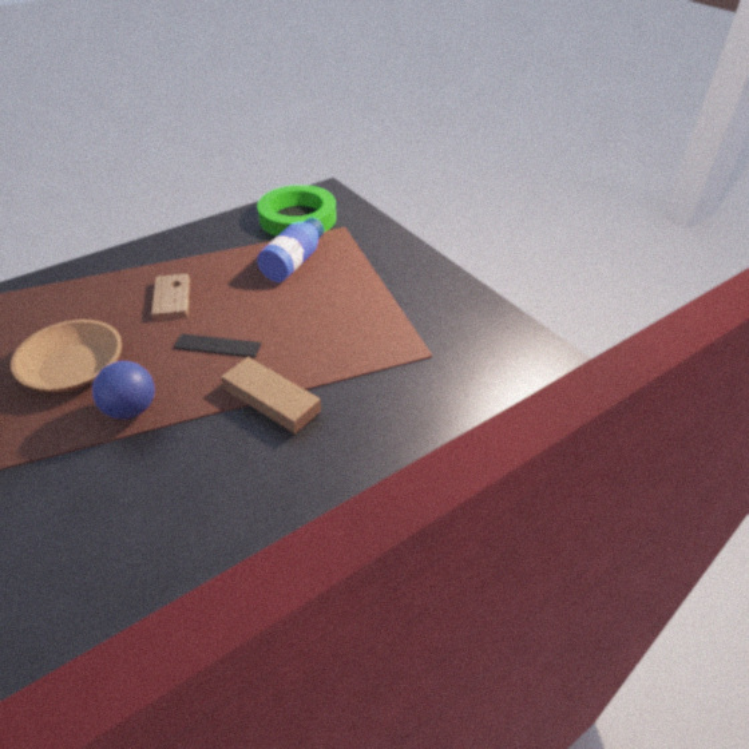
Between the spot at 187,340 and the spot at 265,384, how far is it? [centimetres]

13.2

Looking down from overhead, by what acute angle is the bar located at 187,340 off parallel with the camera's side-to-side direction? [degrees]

9

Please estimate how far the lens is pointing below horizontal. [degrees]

44

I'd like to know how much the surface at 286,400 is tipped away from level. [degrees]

0

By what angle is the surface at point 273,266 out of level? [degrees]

90

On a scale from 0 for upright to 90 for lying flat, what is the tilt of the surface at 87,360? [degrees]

90

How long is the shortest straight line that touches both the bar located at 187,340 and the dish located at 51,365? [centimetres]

5.4

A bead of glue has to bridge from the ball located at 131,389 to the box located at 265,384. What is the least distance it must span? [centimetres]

6.5

